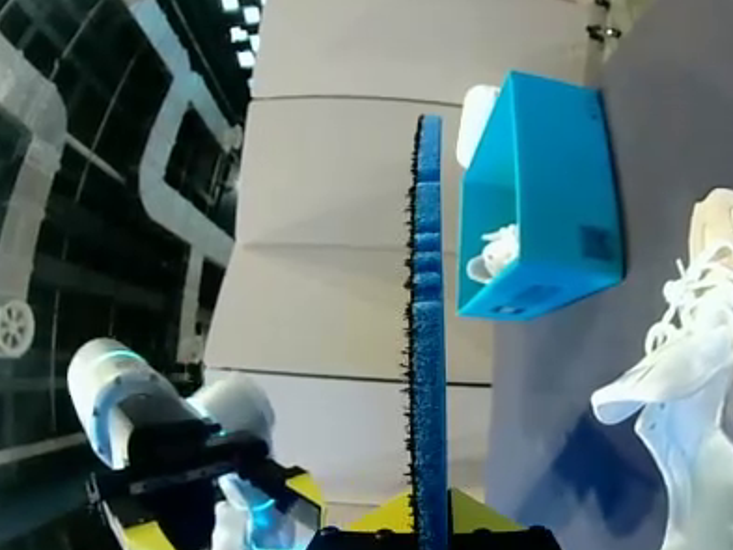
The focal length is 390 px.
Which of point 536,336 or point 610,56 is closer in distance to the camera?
point 610,56

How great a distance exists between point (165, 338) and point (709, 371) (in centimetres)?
594.2

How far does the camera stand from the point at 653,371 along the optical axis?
0.143m

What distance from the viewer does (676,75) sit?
288 mm

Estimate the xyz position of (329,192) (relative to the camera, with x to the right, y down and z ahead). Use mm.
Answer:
(-198, -424, 1998)

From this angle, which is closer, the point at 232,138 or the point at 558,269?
the point at 558,269

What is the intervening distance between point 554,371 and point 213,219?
603.7 centimetres

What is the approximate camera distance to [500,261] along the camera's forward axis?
604 millimetres

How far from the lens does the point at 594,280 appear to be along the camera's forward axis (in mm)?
421

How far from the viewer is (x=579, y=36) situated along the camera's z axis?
5.599 feet

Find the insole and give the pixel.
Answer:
[428, 450]

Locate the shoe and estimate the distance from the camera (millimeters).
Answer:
(728, 394), 122 millimeters

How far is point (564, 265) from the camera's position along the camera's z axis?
1.319 ft

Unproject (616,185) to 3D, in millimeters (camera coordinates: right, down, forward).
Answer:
(311, -130, 425)

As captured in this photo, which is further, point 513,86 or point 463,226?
point 463,226

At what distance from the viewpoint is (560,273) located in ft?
1.368

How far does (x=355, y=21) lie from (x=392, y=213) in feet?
3.618

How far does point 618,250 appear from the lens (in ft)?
1.317

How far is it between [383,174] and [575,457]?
1.721 metres
